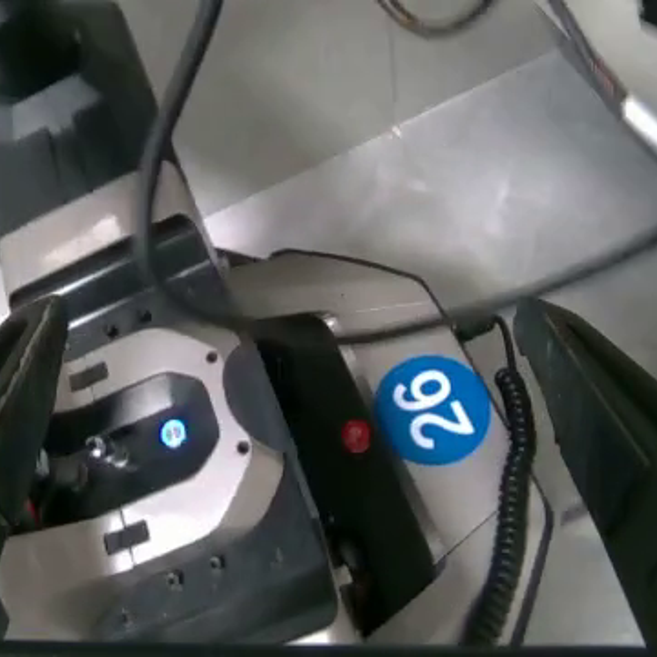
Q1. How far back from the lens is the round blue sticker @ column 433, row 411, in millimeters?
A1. approx. 511 millimeters

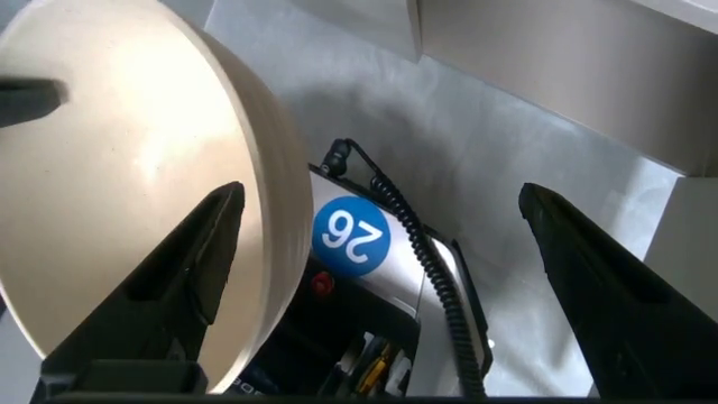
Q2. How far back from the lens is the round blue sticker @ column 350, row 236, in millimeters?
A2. approx. 450 millimeters

